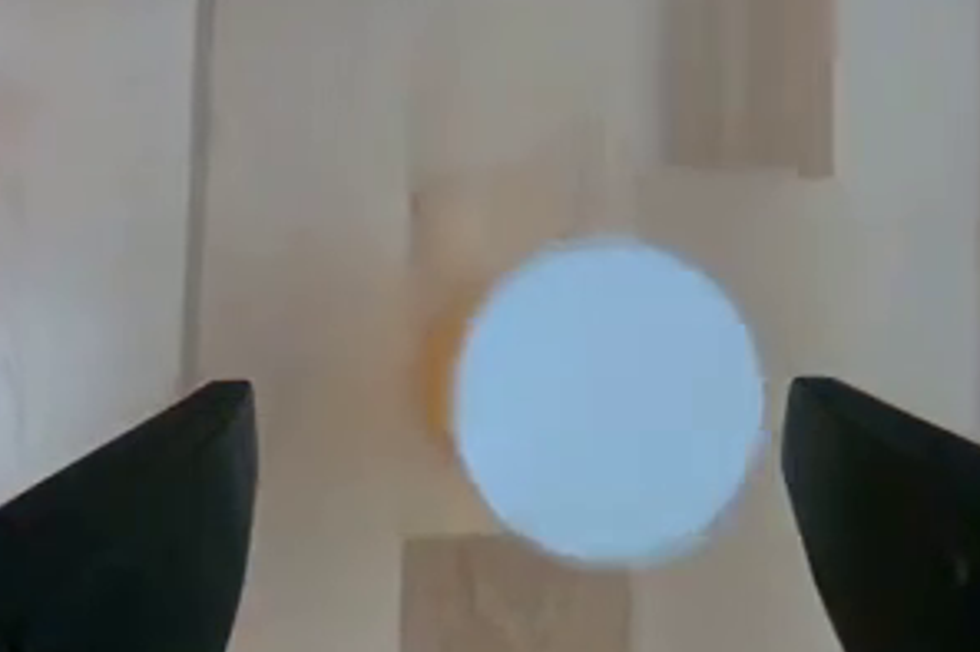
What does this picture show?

A blurry close-up looks down at an object with a round, pale top and a bit of orange at its side, on a light wooden surface between two dark gripper fingers.

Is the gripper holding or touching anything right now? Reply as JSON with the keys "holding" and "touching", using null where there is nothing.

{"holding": null, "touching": null}

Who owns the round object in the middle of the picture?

I can't tell from the photo who owns it.

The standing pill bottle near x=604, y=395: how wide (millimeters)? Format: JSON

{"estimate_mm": 45}

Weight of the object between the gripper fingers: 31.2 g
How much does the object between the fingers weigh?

It weighs 31.2 g.

